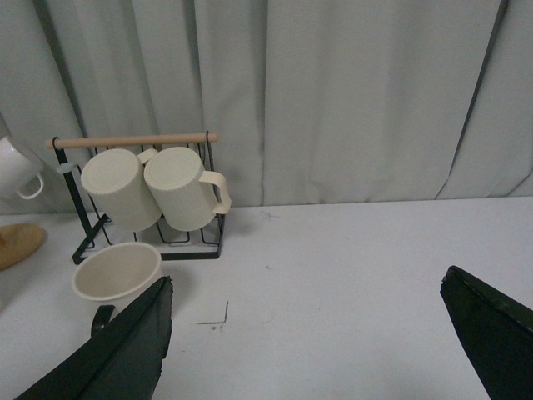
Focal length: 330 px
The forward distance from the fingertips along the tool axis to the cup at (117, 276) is 24 cm.
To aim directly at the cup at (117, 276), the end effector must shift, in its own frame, down.
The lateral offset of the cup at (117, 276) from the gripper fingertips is 20 cm to the left.
